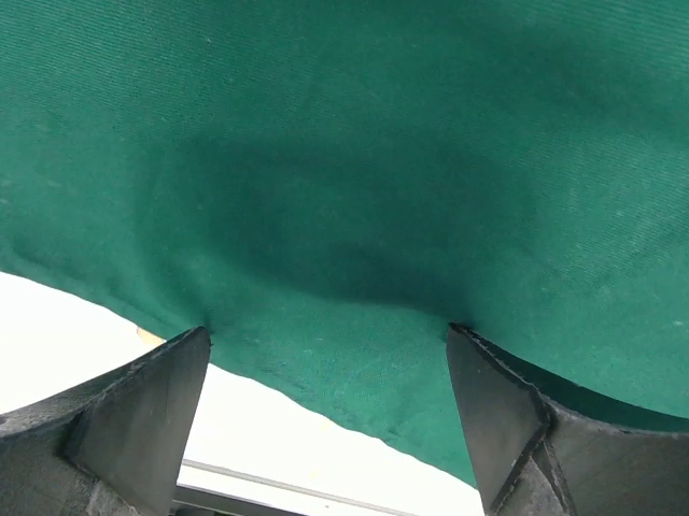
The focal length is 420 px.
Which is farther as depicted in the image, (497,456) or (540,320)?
(540,320)

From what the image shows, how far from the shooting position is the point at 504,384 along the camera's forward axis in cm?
9.5

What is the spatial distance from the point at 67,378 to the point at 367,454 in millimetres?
163

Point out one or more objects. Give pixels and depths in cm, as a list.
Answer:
- green drape (355, 161): 10.6 cm

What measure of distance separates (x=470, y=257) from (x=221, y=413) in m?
0.16

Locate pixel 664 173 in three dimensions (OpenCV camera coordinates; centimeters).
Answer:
(7.4, -2.1, 9.8)

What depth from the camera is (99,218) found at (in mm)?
131

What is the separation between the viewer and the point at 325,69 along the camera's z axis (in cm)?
9.2

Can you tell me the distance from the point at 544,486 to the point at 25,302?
19.6 centimetres

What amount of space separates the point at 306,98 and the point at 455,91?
34mm

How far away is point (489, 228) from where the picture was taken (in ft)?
0.38

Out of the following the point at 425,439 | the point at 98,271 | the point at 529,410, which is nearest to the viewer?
the point at 529,410

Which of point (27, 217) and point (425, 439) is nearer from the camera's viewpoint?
point (27, 217)

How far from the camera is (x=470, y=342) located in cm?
12.2

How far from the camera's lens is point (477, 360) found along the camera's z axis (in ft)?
0.38

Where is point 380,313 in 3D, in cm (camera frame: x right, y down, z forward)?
(1.0, 1.7, 14.2)

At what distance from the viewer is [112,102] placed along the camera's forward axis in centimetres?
10.4

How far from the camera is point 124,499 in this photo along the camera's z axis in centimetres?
8.9
